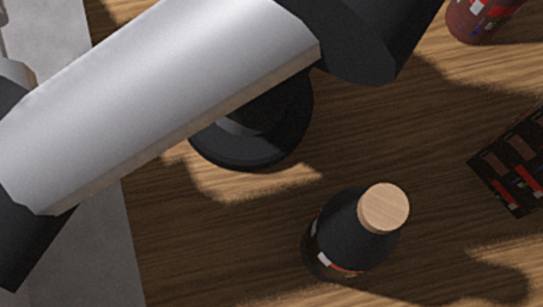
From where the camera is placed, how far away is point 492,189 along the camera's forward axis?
2.610 feet

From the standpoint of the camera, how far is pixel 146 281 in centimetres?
76.2

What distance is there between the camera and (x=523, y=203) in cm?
76.0

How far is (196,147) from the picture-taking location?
76.6 centimetres

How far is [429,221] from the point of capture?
2.595 ft

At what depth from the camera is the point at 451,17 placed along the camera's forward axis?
810mm

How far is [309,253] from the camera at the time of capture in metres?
0.723

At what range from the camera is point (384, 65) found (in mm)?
396

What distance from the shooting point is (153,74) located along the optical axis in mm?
440
